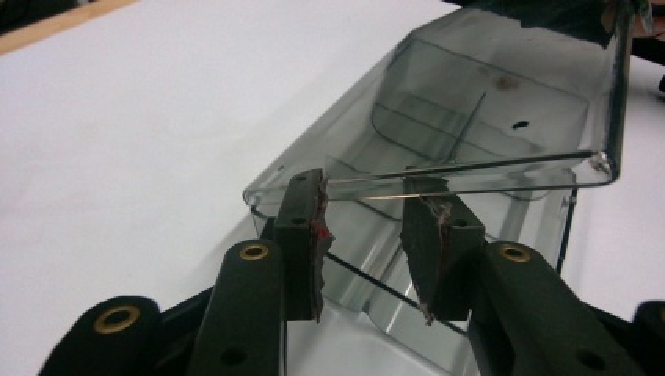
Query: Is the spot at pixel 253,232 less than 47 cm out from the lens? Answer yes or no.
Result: Yes.
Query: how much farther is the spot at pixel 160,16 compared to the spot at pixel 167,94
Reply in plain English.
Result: Looks like 7.9 cm.
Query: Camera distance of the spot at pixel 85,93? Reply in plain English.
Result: Its depth is about 25.8 cm.
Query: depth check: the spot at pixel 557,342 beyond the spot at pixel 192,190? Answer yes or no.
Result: No.
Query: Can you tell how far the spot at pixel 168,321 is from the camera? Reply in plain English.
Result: Roughly 6.5 cm from the viewpoint.
